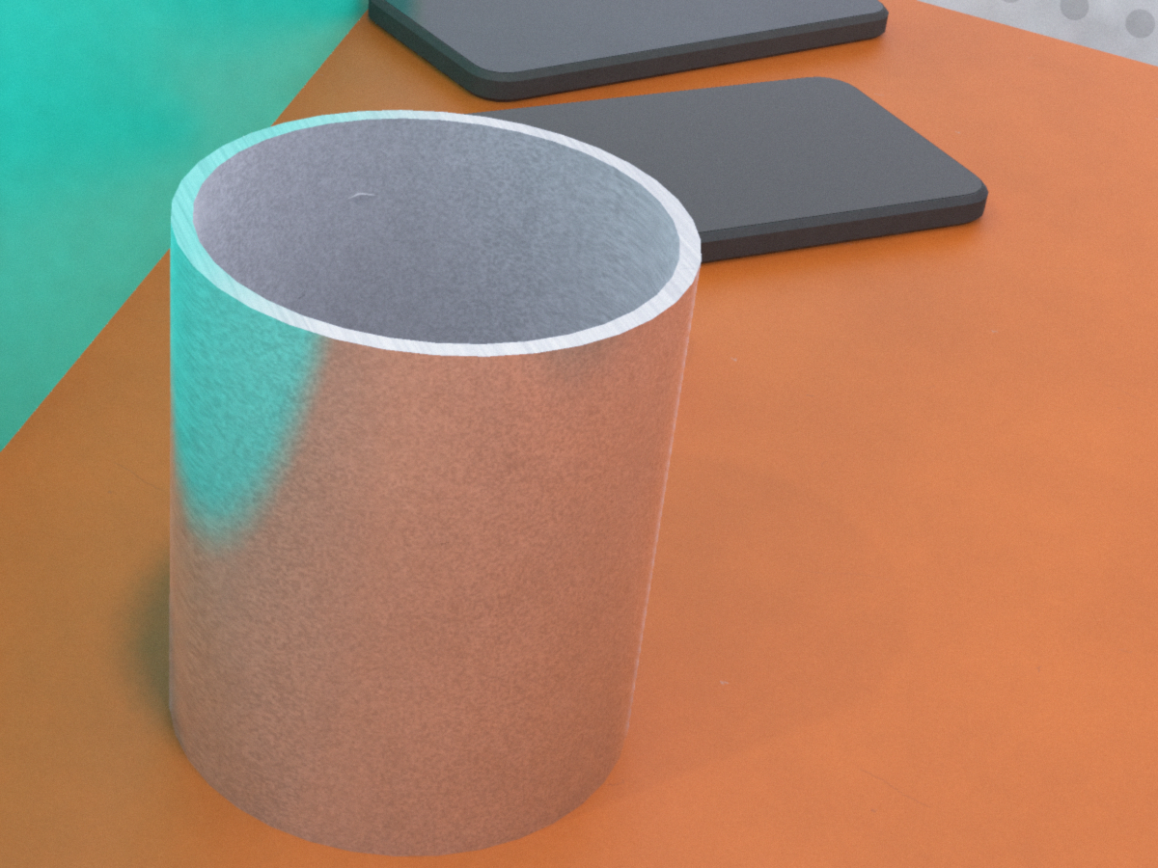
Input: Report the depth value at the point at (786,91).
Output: 556 millimetres.
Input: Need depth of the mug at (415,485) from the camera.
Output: 278 millimetres.
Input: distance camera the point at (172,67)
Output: 443 millimetres.
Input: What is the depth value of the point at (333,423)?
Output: 274 millimetres.
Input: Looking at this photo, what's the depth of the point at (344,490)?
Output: 280 millimetres.
